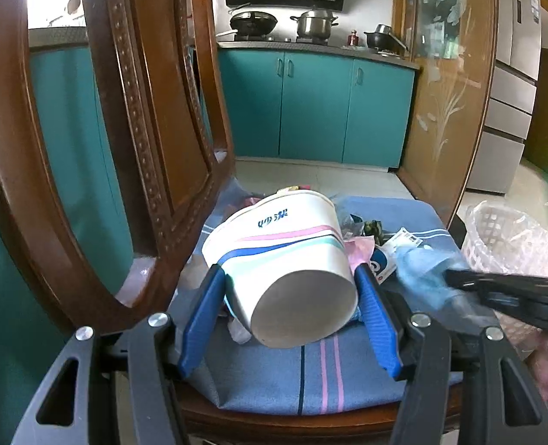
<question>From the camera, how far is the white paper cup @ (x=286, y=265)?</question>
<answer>10 centimetres.</answer>
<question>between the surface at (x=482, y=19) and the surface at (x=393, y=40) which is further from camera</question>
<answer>The surface at (x=393, y=40).</answer>
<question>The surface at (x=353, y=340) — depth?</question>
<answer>25 centimetres.</answer>
